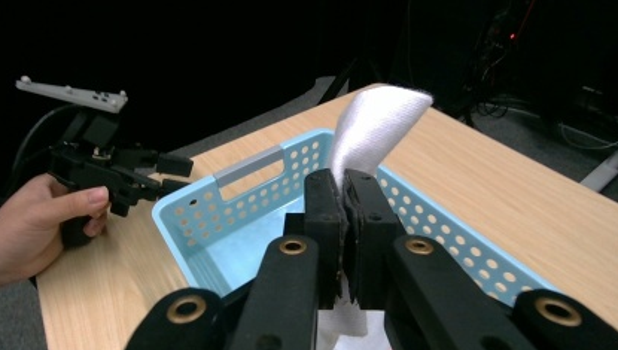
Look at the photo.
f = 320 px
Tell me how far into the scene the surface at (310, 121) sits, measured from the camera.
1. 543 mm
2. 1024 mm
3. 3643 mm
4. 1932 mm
1
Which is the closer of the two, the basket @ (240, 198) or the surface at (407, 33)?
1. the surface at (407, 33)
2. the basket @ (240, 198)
2
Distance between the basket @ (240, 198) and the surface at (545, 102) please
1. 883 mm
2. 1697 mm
2
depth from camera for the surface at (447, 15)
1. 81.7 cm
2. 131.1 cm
2
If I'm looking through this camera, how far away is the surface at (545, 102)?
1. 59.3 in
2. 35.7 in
1
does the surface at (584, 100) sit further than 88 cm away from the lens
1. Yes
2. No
1
